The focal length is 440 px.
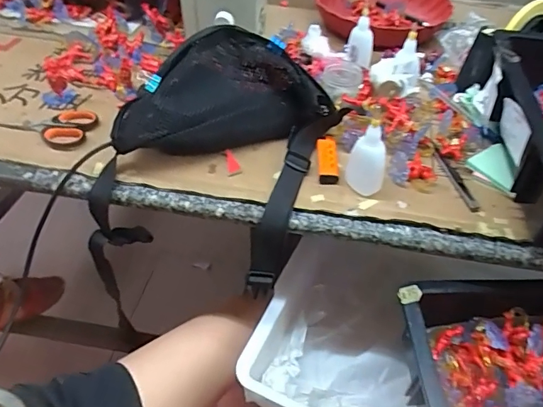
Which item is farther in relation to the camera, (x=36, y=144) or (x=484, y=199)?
(x=36, y=144)

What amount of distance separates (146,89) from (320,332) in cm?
39.8

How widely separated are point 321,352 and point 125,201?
33.2 centimetres

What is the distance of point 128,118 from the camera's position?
1.659 ft

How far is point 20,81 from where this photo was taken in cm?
67.0

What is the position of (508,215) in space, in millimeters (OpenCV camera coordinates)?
(265, 13, 468)

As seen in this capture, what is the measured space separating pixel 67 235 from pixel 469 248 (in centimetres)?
113.7

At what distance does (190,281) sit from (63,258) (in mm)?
356

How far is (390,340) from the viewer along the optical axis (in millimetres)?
622

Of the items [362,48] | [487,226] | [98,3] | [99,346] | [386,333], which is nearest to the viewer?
[487,226]

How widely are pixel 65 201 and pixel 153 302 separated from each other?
15.62 inches

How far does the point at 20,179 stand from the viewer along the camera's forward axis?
534 millimetres

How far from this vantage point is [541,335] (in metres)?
0.467

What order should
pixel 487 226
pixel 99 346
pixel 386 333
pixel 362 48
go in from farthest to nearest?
pixel 99 346
pixel 362 48
pixel 386 333
pixel 487 226

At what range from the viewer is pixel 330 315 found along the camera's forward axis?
64.6cm

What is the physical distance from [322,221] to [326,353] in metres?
0.238

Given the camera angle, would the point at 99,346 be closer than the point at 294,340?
No

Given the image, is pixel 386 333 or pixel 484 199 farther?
pixel 386 333

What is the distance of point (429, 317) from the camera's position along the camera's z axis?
504 mm

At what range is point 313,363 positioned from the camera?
603 millimetres

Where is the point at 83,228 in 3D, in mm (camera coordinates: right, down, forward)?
(-515, 68, 1282)

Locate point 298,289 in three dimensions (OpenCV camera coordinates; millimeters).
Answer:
(42, 125, 641)

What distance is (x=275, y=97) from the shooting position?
0.557 metres
